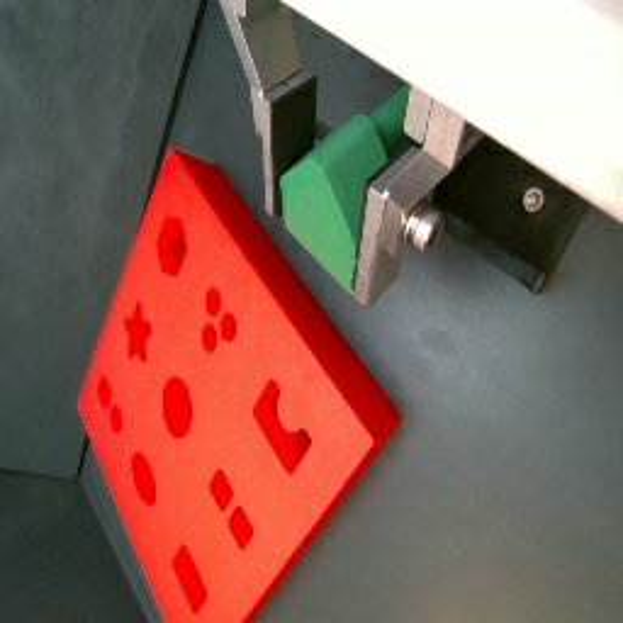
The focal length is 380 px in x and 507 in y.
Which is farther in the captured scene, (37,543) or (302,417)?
(37,543)

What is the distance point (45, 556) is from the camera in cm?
41.7

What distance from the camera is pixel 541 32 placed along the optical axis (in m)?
0.057

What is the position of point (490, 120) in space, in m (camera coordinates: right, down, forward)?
(0.034, -0.027, 0.069)

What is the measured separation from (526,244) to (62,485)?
534mm

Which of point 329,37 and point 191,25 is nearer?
point 329,37

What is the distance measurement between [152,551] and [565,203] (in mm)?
354

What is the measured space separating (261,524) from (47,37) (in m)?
0.352

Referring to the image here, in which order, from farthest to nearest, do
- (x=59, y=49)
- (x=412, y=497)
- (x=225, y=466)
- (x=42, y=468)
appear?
(x=42, y=468) > (x=59, y=49) > (x=225, y=466) > (x=412, y=497)

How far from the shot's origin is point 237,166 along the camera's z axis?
328mm

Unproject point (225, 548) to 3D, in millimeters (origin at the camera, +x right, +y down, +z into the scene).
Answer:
(-58, 128, 275)

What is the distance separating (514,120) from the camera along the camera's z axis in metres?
0.066

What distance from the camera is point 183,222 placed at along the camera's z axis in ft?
0.960

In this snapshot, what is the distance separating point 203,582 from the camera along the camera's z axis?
0.314m

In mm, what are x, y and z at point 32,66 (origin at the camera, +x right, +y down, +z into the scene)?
(-238, -163, 331)

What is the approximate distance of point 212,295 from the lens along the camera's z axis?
0.283 m

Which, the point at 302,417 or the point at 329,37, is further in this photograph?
the point at 329,37

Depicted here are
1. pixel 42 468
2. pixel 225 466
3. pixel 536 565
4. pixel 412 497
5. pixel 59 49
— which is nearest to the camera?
pixel 536 565

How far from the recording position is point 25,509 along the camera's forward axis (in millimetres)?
440

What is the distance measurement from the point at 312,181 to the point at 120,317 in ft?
0.877

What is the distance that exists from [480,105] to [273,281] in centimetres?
20.2

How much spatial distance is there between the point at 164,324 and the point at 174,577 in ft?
0.508

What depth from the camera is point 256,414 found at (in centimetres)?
25.9
